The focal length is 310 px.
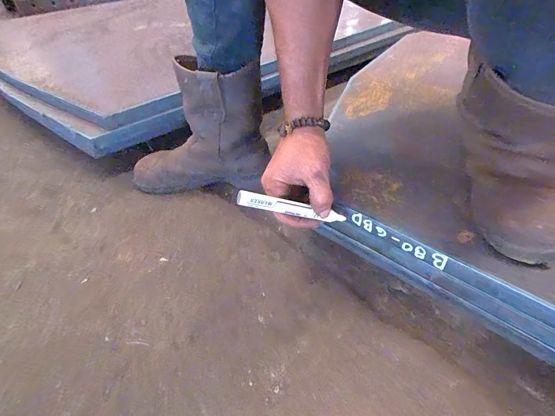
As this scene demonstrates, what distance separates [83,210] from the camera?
593 mm

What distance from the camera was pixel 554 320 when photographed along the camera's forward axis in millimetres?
266

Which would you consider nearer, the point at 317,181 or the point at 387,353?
the point at 317,181

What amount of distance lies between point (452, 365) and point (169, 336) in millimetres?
333

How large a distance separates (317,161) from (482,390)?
0.295 metres

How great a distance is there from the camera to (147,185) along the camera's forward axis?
58.6 cm

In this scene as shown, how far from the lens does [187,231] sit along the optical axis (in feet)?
1.718

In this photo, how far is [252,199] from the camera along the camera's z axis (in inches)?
12.77

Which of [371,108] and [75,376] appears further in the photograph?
[371,108]

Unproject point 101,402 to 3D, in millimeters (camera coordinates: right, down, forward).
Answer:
(-186, 206, 344)

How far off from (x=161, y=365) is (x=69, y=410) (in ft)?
0.306

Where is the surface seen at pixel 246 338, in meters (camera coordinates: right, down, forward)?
(-0.037, 0.158, 0.383)

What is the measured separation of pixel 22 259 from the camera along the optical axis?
1.652 ft

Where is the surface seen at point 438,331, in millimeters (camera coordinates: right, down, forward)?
(199, 152, 378)

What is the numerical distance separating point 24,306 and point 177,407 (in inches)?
10.72

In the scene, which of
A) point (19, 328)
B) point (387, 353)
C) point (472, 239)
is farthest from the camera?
point (19, 328)

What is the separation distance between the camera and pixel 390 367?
0.345 meters

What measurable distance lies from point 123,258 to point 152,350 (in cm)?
16.6

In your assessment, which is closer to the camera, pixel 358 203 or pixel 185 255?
pixel 358 203

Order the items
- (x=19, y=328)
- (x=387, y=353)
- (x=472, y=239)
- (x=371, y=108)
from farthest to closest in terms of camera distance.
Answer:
(x=371, y=108) > (x=19, y=328) > (x=387, y=353) > (x=472, y=239)

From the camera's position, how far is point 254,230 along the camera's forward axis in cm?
51.8

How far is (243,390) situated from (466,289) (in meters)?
0.258

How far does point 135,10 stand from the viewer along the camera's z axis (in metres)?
1.318
